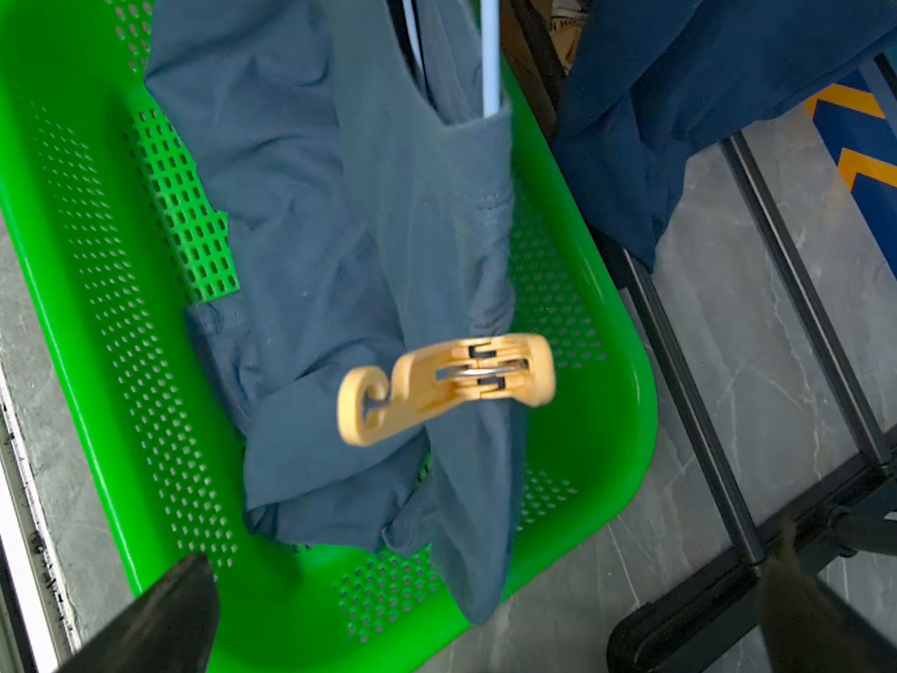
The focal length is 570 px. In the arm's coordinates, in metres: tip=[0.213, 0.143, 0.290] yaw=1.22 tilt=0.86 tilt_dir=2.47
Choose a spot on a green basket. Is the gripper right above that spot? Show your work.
Green basket: pixel (333, 621)
Spot straight below the gripper: (331, 506)
Gap right in the picture ≈ 0.003 m
Gap up in the picture ≈ -0.049 m
Picture right, in the arm's axes = (cos(yaw), sin(yaw)) = (cos(1.22), sin(1.22)) = (0.344, 0.939)
Picture up, in the arm's axes = (-sin(yaw), cos(yaw)) = (-0.939, 0.344)
Move = gap right × picture right + gap up × picture up = 0.003 × (0.344, 0.939) + (-0.049) × (-0.939, 0.344) = (0.047, -0.014) m
Goal = tip + move = (0.213, 0.143) + (0.047, -0.014) = (0.260, 0.129) m
Length of the move = √(0.047² + (-0.014)²) = 0.049 m
Lined up (within 0.02 m)? 0.049 ≥ 0.02, so no
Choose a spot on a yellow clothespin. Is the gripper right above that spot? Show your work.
Yellow clothespin: pixel (457, 371)
Spot straight below the gripper: (331, 506)
Gap right in the picture ≈ 0.001 m
Gap up in the picture ≈ 0.037 m
Picture right, in the arm's axes = (cos(yaw), sin(yaw)) = (cos(1.22), sin(1.22)) = (0.344, 0.939)
Picture up, in the arm's axes = (-sin(yaw), cos(yaw)) = (-0.939, 0.344)
Move = gap right × picture right + gap up × picture up = 0.001 × (0.344, 0.939) + 0.037 × (-0.939, 0.344) = (-0.034, 0.014) m
Goal = tip + move = (0.213, 0.143) + (-0.034, 0.014) = (0.179, 0.157) m
Length of the move = √((-0.034)² + 0.014²) = 0.037 m
Lined up (within 0.02 m)? 0.037 ≥ 0.02, so no
